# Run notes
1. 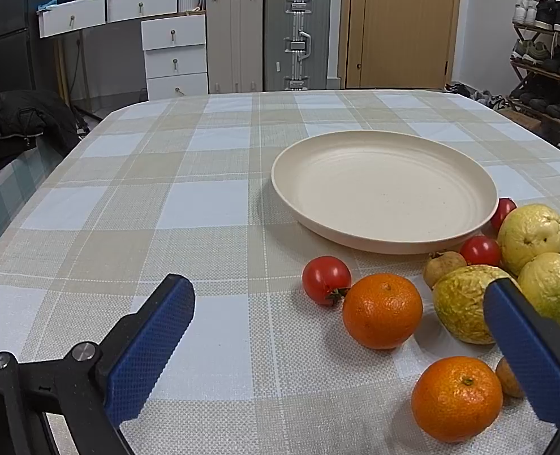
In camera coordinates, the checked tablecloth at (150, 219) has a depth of 0.326 m.
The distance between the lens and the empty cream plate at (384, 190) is 0.346 m.
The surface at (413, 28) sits 2.498 m from the camera.
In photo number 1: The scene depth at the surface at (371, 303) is 0.196 m.
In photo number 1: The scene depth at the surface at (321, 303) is 0.238 m.
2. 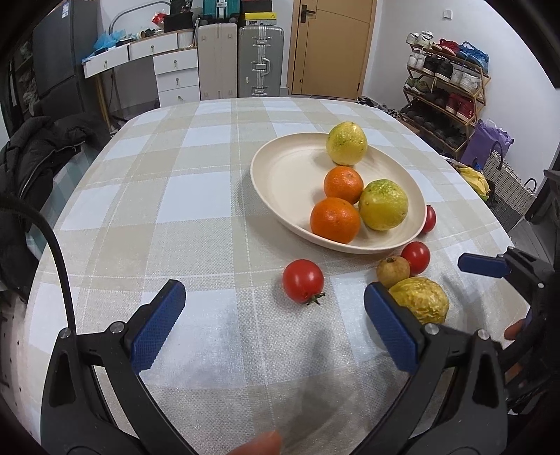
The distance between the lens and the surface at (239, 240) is 0.232 m.
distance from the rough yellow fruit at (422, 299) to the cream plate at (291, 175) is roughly 0.230 m
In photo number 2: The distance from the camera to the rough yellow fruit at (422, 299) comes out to 0.138 m.
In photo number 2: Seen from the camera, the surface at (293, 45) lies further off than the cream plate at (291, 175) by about 1.675 m.
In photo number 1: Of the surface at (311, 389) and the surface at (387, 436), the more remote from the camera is the surface at (311, 389).
